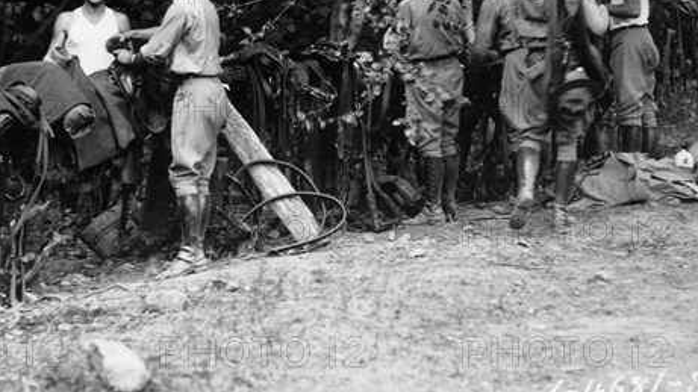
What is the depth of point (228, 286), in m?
6.59
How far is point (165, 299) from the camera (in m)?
6.36
